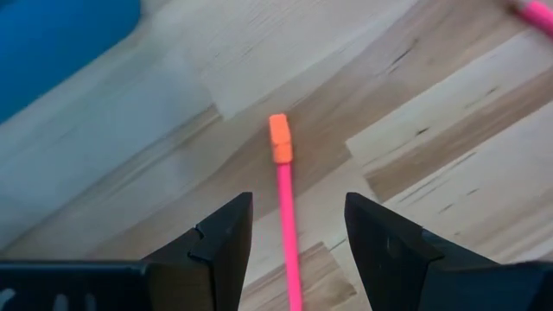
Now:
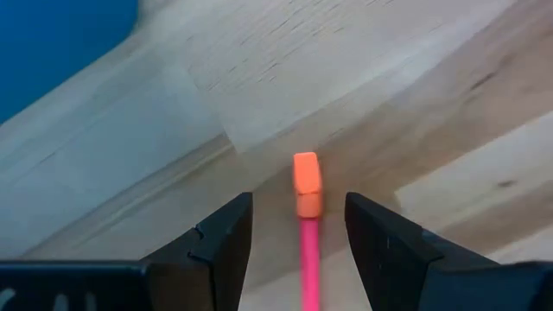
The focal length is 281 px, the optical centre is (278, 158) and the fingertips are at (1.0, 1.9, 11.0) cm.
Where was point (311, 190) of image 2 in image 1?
[283, 142]
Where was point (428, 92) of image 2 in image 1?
[363, 67]
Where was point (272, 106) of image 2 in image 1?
[250, 82]
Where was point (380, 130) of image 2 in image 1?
[331, 96]
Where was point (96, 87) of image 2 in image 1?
[106, 75]
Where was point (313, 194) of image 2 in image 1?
[285, 145]
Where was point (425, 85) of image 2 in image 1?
[361, 63]
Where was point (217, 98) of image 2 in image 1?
[207, 78]
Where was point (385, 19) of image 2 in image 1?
[331, 13]
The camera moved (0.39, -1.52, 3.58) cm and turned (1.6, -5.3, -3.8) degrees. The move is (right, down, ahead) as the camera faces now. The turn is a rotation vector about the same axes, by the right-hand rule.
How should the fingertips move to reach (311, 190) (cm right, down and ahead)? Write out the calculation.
Same point in image 1: (283, 142)
Lens distortion: small
Without the rotation = (283, 142) rotated by (-1.6, 5.3, 3.8) degrees = (310, 151)
Parallax in y = 151 - 190 = -39 px
Pixels from centre = 151 - 158 = -7 px
Depth = (focal length * move down - pixels from centre * move ahead) / parallax = (281 * (-1.52) - (-7) * 3.58) / (-39) = (-427.12 - (-25.06)) / (-39) = -402.06 / (-39) = 10.3 cm
Right of the camera = (x - centre x) * depth / focal length = (311 - 278) * 10.3 / 281 = 1.2 cm
Down from the camera = (y - centre y) * depth / focal length = (190 - 158) * 10.3 / 281 = 1.2 cm
From the fingertips = (right, down, depth) - fingertips = (1.2, 1.2, 10.3) - (1.0, 1.9, 11.0) = (0.2, -0.7, -0.7) cm
Between the fingers? yes
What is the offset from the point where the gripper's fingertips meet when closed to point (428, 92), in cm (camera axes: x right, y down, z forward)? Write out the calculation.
Same point in image 1: (363, 67)
Lens distortion: small
Without the rotation = (363, 67) rotated by (-1.6, 5.3, 3.8) degrees = (397, 79)
Parallax in x = 397 - 428 = -31 px
Pixels from centre = 397 - 278 = 119 px
Depth = (focal length * move right - pixels from centre * move ahead) / parallax = (281 * 0.39 - 119 * 3.58) / (-31) = (109.59 - 426.02) / (-31) = -316.43 / (-31) = 10.2 cm
Right of the camera = (x - centre x) * depth / focal length = (428 - 278) * 10.2 / 281 = 5.4 cm
Down from the camera = (y - centre y) * depth / focal length = (92 - 158) * 10.2 / 281 = -2.4 cm
From the fingertips = (right, down, depth) - fingertips = (5.4, -2.4, 10.2) - (1.0, 1.9, 11.0) = (4.4, -4.3, -0.8) cm
Between the fingers? no
